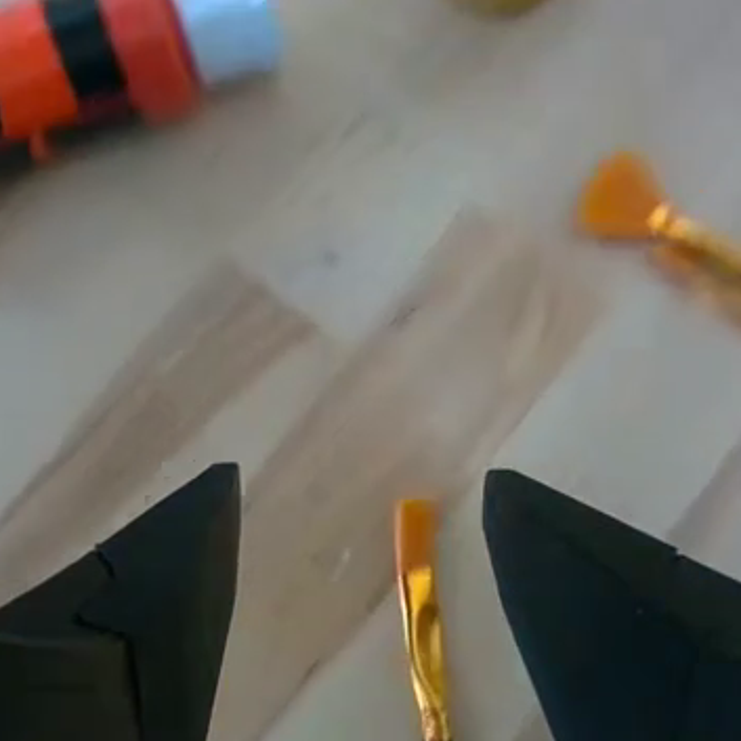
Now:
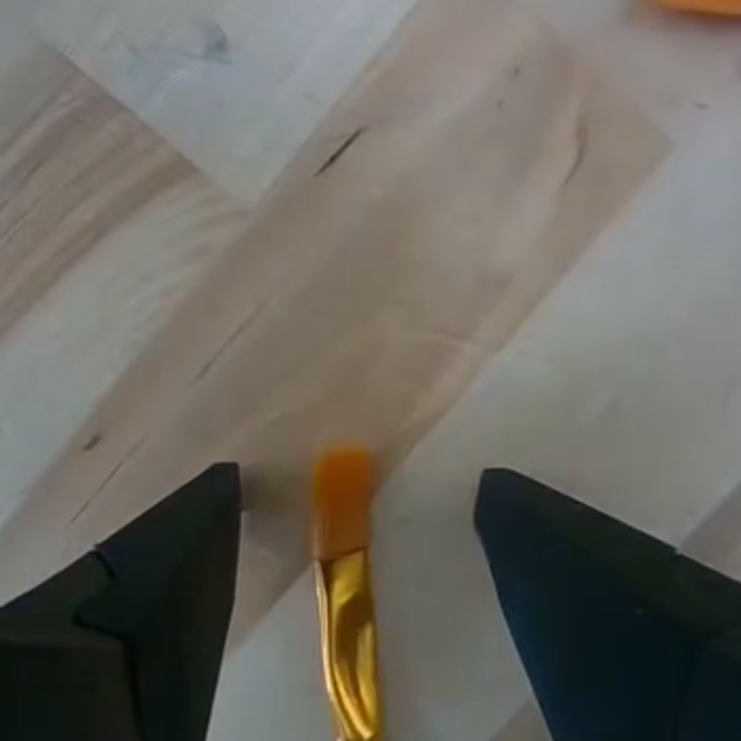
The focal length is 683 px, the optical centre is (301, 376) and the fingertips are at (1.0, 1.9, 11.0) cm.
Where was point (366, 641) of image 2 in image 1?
[435, 636]
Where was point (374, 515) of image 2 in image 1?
[438, 545]
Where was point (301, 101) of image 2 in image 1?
[379, 289]
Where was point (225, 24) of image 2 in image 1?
[335, 248]
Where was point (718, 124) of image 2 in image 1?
[630, 298]
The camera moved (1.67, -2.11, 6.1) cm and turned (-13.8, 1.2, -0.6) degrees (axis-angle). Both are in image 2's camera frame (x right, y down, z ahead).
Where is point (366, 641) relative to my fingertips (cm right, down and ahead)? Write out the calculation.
Same point in image 1: (435, 636)
Lens distortion: small
Without the rotation = (435, 636) rotated by (13.8, -1.2, 0.6) degrees = (411, 461)
Parallax in y = 461 − 641 = -180 px
Pixels from centre = 461 − 376 = 85 px
Depth = (focal length × move down − pixels from centre × move ahead) ÷ parallax = (683 × (-2.11) − 85 × 6.1) ÷ (-180) = (-1441.13 − 518.5) ÷ (-180) = -1959.63 ÷ (-180) = 10.9 cm
Right of the camera = (x − centre x) × depth ÷ focal length = (366 − 301) × 10.9 ÷ 683 = 1.0 cm
Down from the camera = (y − centre y) × depth ÷ focal length = (641 − 376) × 10.9 ÷ 683 = 4.2 cm
Offset = (right, down, depth) − fingertips = (1.0, 4.2, 10.9) − (1.0, 1.9, 11.0) = (0.0, 2.3, -0.1) cm
Between the fingers? no
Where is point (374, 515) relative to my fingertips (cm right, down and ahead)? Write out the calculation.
Same point in image 1: (438, 545)
Lens distortion: small
Without the rotation = (438, 545) rotated by (13.8, -1.2, 0.6) degrees = (418, 378)
Parallax in y = 378 − 515 = -137 px
Pixels from centre = 378 − 376 = 2 px
Depth = (focal length × move down − pixels from centre × move ahead) ÷ parallax = (683 × (-2.11) − 2 × 6.1) ÷ (-137) = (-1441.13 − 12.2) ÷ (-137) = -1453.33 ÷ (-137) = 10.6 cm
Right of the camera = (x − centre x) × depth ÷ focal length = (374 − 301) × 10.6 ÷ 683 = 1.1 cm
Down from the camera = (y − centre y) × depth ÷ focal length = (515 − 376) × 10.6 ÷ 683 = 2.2 cm
Offset = (right, down, depth) − fingertips = (1.1, 2.2, 10.6) − (1.0, 1.9, 11.0) = (0.1, 0.3, -0.4) cm
Between the fingers? yes
